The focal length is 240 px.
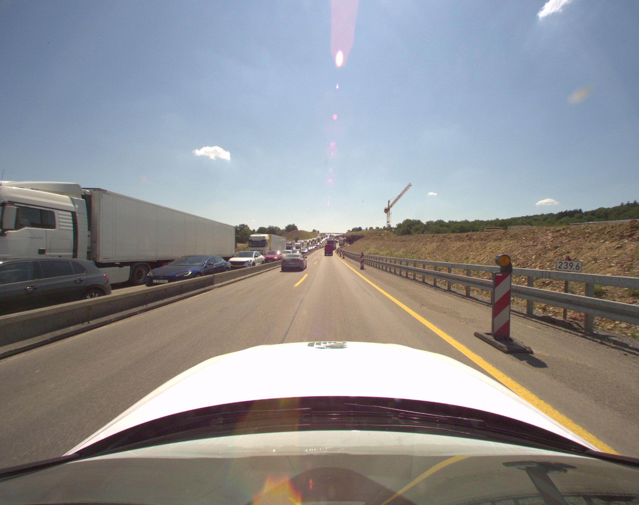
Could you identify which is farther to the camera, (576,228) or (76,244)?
(576,228)

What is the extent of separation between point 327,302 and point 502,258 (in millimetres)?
14473

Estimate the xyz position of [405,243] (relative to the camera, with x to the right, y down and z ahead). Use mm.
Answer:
(13599, -1155, 40052)

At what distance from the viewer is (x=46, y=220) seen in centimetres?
772

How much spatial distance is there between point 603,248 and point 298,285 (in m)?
14.0

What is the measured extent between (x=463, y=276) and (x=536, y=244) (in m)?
4.47

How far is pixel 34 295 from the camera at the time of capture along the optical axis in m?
4.74

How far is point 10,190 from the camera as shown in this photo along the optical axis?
270 inches

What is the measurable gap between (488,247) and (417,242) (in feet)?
56.0

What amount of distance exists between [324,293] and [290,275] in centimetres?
694

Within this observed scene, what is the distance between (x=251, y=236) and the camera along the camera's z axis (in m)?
33.3

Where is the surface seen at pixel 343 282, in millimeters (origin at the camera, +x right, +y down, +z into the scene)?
(961, 1560, 12041)

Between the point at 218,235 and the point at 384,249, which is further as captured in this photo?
the point at 384,249

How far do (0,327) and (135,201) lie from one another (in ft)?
29.1

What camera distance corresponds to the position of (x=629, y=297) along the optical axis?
817cm

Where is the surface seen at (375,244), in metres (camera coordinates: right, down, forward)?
(13.43, -1.69, 62.26)

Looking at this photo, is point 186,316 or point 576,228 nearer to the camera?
point 186,316

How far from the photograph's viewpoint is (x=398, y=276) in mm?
15647

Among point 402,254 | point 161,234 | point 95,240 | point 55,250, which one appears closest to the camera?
point 55,250

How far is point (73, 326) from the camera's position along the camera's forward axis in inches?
175

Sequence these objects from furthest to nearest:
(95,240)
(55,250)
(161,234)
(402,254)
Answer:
1. (402,254)
2. (161,234)
3. (95,240)
4. (55,250)

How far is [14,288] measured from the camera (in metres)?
4.48

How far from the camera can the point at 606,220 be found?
46.4ft
